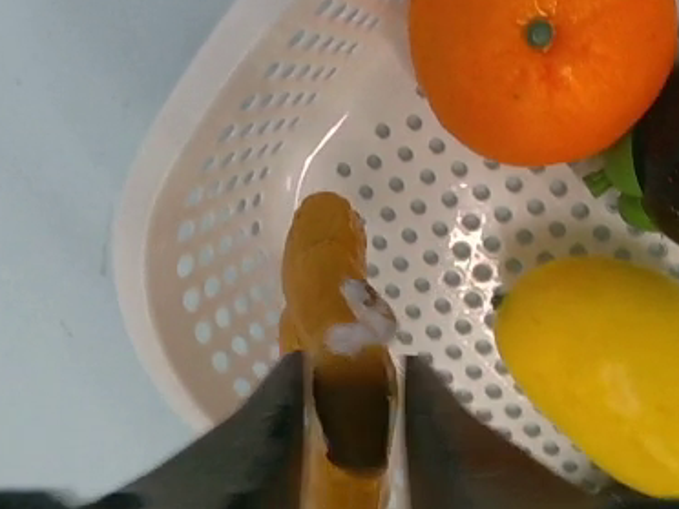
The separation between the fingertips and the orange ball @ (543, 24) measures 4.0 inches.
